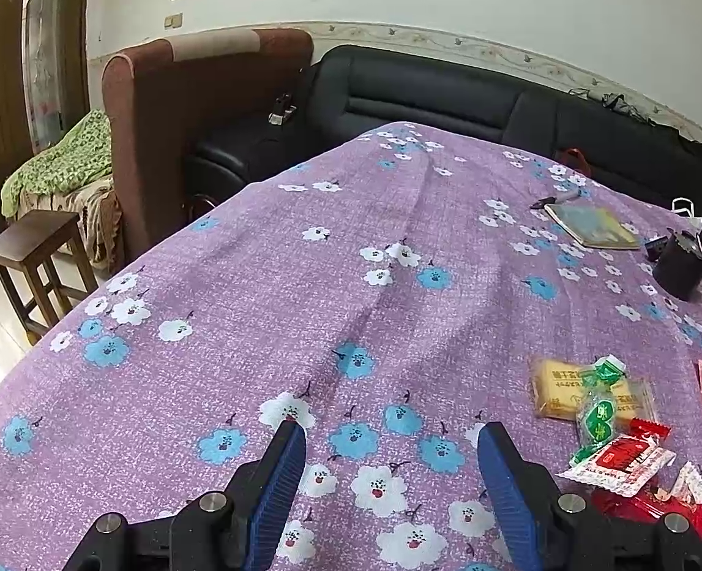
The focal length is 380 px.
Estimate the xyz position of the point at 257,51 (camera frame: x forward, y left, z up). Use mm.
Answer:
(1237, 385, 918)

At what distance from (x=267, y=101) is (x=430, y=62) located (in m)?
0.664

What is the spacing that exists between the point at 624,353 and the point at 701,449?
9.4 cm

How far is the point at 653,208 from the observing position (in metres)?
0.470

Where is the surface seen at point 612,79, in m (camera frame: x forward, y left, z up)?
(1.105, -1.034, 0.902)

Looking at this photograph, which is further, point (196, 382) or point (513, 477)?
point (196, 382)

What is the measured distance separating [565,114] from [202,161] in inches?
50.40

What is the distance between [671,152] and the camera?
98.7cm

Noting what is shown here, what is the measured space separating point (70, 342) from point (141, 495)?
0.377ft

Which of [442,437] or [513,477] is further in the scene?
[442,437]

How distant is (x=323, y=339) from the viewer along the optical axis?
0.675 ft

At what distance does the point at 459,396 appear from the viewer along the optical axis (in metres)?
0.186

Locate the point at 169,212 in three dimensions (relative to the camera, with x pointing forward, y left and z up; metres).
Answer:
(1.219, 0.650, 0.271)

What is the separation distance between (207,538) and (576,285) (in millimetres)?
309

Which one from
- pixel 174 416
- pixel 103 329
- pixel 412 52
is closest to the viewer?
pixel 174 416

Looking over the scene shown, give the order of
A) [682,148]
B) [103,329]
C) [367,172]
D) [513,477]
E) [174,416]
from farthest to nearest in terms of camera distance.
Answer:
[682,148] → [367,172] → [103,329] → [174,416] → [513,477]

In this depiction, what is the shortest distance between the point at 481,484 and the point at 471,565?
40 millimetres

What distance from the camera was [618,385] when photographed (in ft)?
0.601

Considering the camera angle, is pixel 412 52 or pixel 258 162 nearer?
pixel 258 162

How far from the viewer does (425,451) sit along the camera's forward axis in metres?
0.159

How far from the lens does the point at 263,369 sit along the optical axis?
0.190 meters

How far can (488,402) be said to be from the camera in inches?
7.22

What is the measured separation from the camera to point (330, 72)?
4.546 feet
